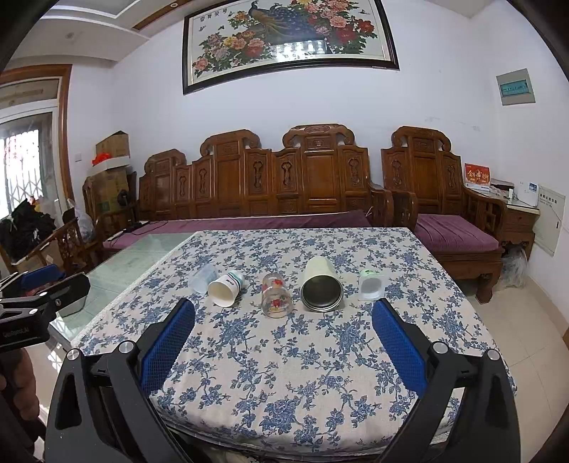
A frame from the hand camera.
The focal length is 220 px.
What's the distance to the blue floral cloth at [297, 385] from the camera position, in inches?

About 11.4 inches from the camera.

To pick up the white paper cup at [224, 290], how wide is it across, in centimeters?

Around 6.2 centimeters, I'd say.

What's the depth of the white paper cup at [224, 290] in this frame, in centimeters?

Maybe 47.8 centimeters.

